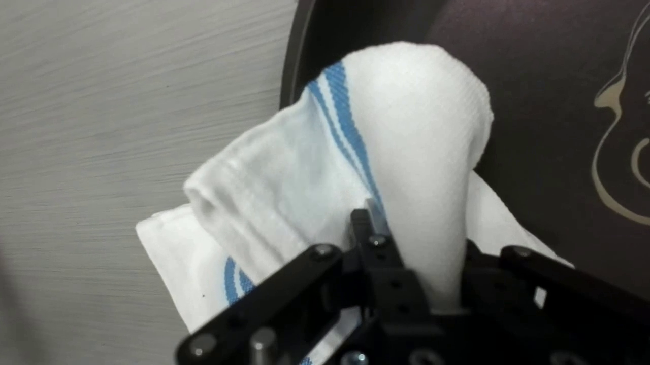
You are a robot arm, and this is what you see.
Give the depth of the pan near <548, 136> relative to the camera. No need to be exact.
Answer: Roughly 0.18 m from the viewpoint.
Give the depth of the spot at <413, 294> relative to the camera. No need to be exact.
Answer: Roughly 0.09 m from the viewpoint.
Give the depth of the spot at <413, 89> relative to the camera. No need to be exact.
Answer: Roughly 0.13 m from the viewpoint.
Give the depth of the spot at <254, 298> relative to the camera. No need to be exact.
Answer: Roughly 0.10 m from the viewpoint.
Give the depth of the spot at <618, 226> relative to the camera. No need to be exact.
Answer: Roughly 0.18 m from the viewpoint.
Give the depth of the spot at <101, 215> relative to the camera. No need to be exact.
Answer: Roughly 0.32 m from the viewpoint.
